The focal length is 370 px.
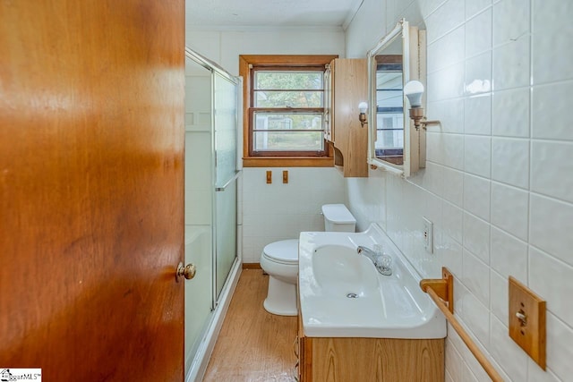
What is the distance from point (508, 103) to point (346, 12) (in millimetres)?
2346

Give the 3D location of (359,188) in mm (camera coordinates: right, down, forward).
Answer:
(524, -19, 2654)

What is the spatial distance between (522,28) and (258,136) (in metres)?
2.73

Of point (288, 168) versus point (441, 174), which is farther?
point (288, 168)

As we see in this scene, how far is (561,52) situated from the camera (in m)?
0.66

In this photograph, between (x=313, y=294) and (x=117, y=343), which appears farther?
(x=313, y=294)

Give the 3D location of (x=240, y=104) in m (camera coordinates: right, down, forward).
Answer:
(-0.41, -0.77, 3.27)

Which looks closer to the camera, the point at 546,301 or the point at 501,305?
the point at 546,301

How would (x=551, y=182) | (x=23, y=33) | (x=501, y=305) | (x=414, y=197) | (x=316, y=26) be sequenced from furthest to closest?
(x=316, y=26)
(x=414, y=197)
(x=501, y=305)
(x=551, y=182)
(x=23, y=33)

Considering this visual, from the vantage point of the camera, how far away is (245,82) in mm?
3262

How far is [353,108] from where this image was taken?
2293mm

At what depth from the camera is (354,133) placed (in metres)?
2.31

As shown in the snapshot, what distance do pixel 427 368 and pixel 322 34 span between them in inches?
111

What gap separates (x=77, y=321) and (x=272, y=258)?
2068mm

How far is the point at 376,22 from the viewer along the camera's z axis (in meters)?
2.10

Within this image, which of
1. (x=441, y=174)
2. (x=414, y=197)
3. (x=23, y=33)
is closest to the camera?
(x=23, y=33)

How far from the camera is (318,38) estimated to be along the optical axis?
325 cm

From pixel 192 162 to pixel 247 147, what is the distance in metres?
0.78

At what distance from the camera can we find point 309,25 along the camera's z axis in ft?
10.4

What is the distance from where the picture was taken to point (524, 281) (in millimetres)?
780

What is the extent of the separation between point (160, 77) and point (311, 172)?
8.17 feet

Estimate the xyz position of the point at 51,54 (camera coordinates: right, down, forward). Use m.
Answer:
(-0.33, -0.19, 0.51)

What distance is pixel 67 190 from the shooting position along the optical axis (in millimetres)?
559
